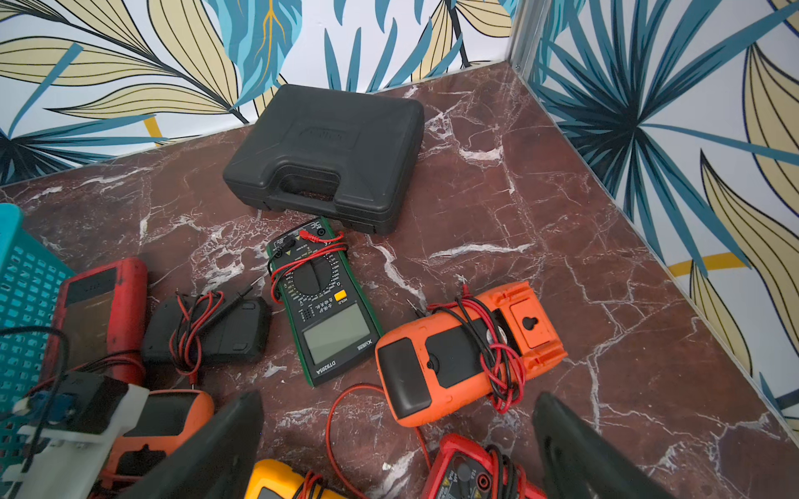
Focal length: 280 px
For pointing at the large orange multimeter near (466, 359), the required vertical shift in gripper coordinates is down.
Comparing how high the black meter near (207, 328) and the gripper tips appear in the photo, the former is higher.
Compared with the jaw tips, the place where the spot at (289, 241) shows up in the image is higher.
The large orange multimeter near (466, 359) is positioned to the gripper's right.
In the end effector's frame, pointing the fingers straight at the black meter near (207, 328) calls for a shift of 8 inches left and 5 inches down.
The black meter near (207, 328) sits 11 inches from the gripper's fingertips.
